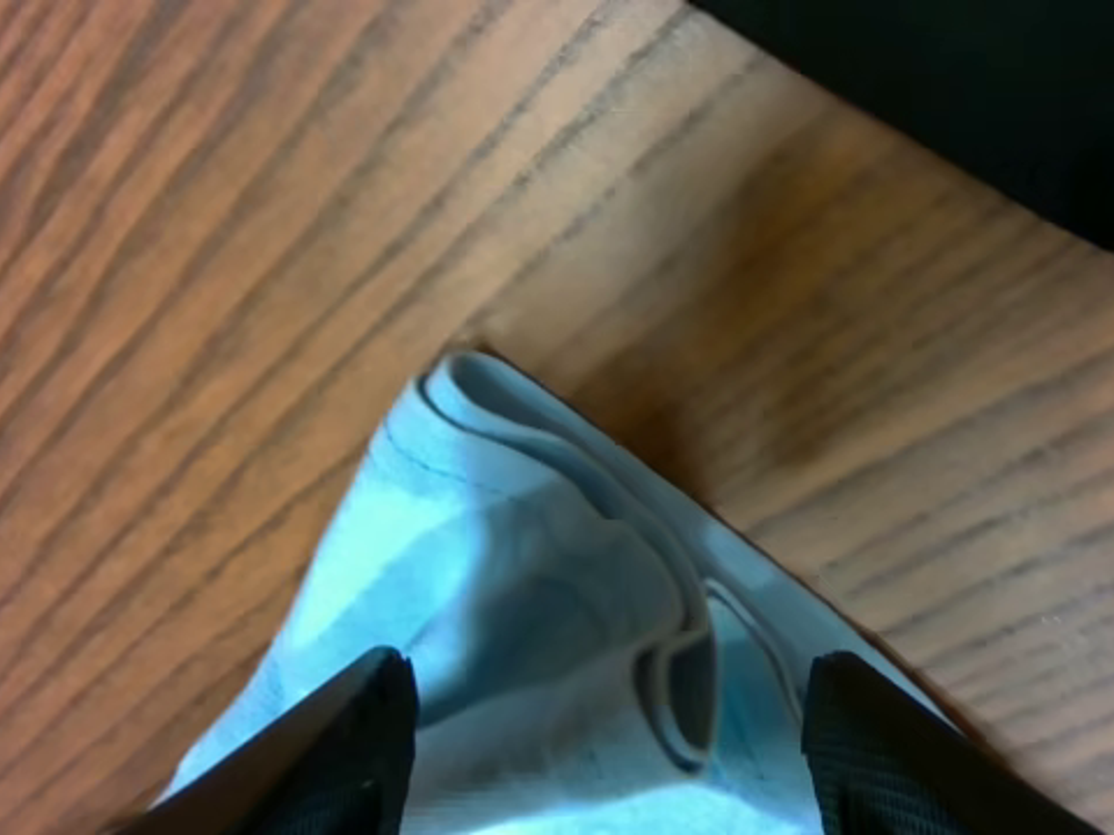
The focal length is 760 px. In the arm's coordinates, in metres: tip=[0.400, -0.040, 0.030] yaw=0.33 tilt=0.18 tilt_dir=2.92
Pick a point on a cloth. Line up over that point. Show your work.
Cloth: at (576, 604)
Going straight down, the gripper lands at: (621, 633)
Gap right in the picture ≈ -0.007 m
Gap up in the picture ≈ 0.001 m
Picture right, in the arm's axes = (cos(yaw), sin(yaw)) = (cos(0.33), sin(0.33)) = (0.946, 0.324)
Picture up, in the arm's axes = (-sin(yaw), cos(yaw)) = (-0.324, 0.946)
Move = gap right · picture right + gap up · picture up = -0.007 · (0.946, 0.324) + 0.001 · (-0.324, 0.946) = (-0.007, -0.001) m
Goal = tip + move = (0.400, -0.040) + (-0.007, -0.001) = (0.393, -0.041) m
Length of the move = √((-0.007)² + (-0.001)²) = 0.007 m
Already lined up (within 0.02 m)? 0.007 < 0.02, so yes
